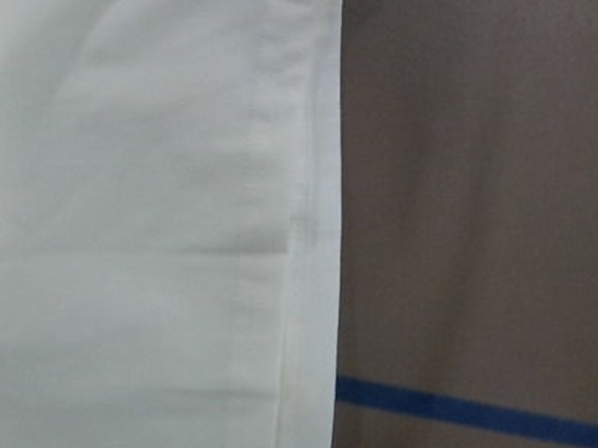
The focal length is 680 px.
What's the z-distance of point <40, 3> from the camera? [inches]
9.9 inches

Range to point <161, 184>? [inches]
9.9 inches

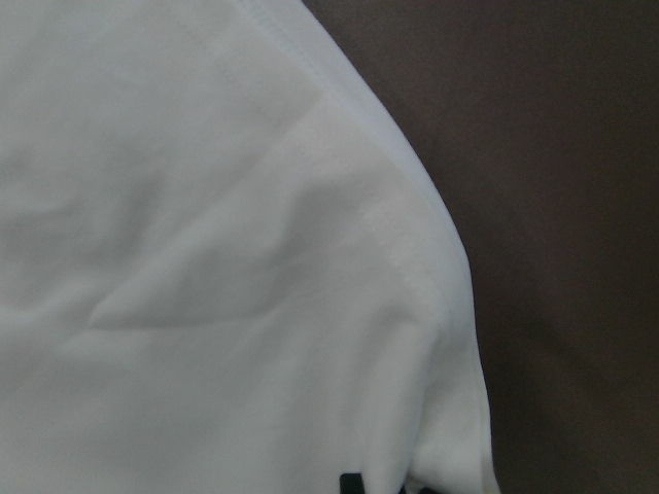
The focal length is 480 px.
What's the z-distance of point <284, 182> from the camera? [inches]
6.5 inches

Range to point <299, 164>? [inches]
6.5 inches

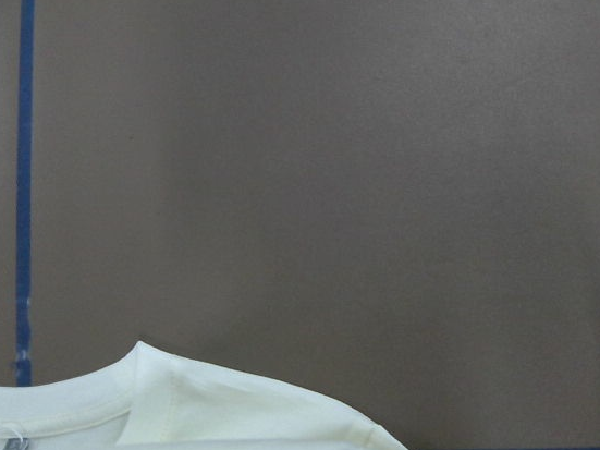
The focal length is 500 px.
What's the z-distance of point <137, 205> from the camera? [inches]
12.0 inches

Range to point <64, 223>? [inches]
12.3 inches

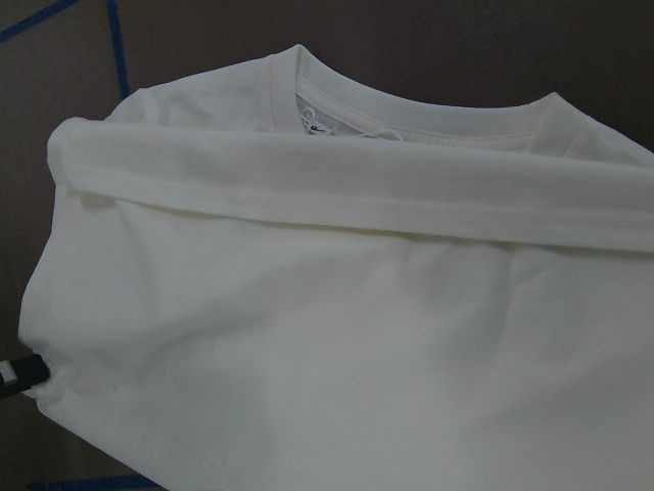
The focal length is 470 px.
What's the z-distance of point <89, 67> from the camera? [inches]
15.2 inches

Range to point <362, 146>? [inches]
11.0 inches

